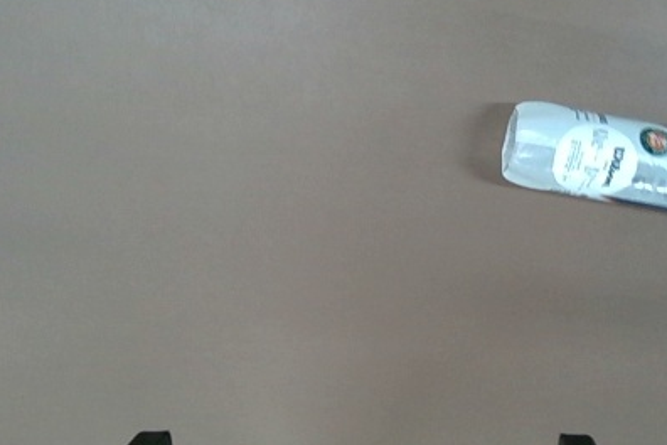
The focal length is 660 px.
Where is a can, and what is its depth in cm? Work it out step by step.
Position in the image: (560, 149)
Opposite edges: (626, 202), (641, 123)
Size in pixels = sqrt((641 - 626)^2 + (202 - 123)^2) = 80 px
Actual size: about 6.7 cm
Depth = focal length * actual size / size in pixels = 660 * 6.7 / 80 = 55.3 cm
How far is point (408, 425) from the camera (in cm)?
67.9
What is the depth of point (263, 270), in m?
0.65
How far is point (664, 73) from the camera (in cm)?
59.7
